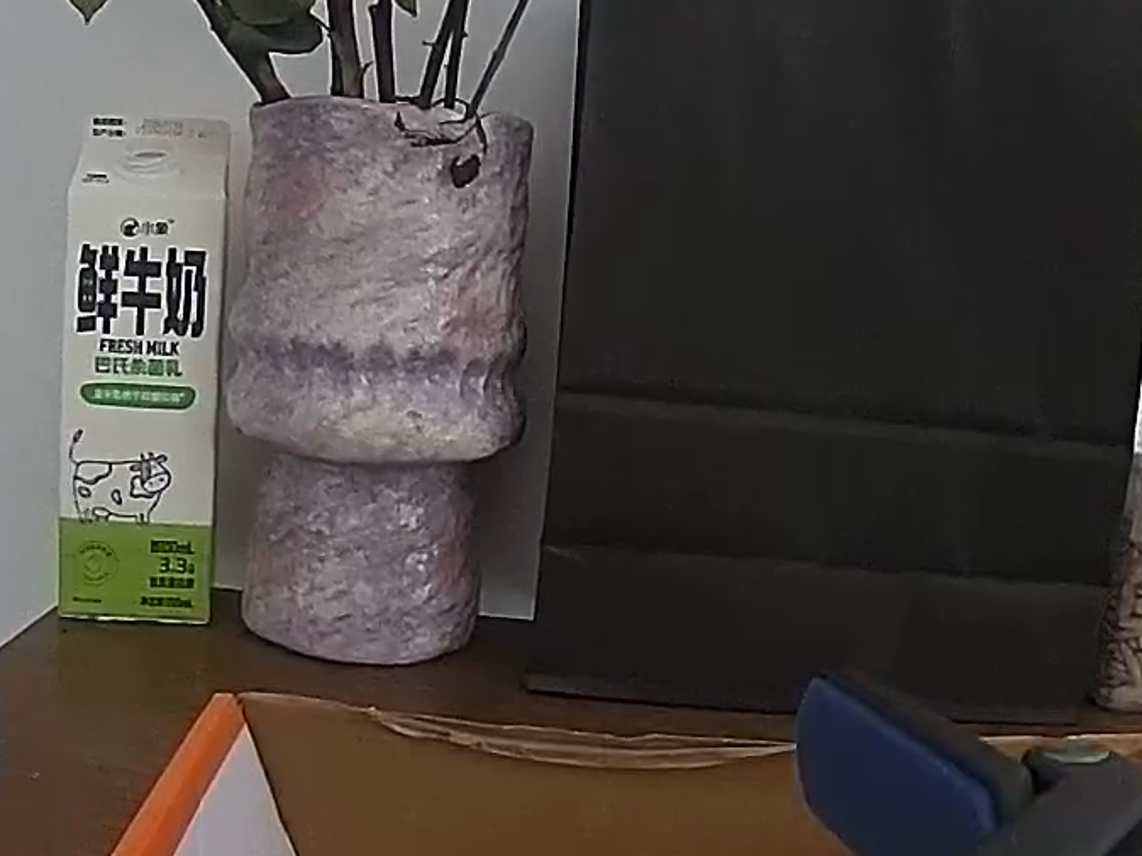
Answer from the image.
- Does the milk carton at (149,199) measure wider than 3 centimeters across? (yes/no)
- yes
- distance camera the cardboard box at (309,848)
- Around 32.4 centimeters.
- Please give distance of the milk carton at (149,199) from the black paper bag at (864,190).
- The distance is about 31.0 centimeters.
